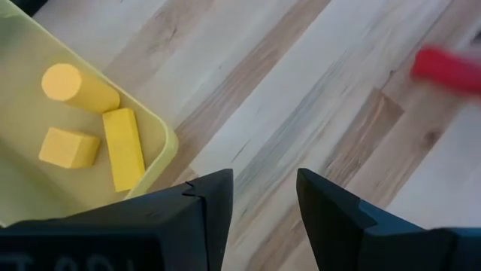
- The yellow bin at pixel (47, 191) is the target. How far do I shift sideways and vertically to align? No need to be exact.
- left 20 centimetres, down 7 centimetres
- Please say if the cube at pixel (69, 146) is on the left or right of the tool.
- left
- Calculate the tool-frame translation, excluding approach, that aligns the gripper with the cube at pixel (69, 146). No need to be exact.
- left 16 centimetres, down 2 centimetres
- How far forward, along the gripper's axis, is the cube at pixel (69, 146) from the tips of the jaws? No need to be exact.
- 10 centimetres
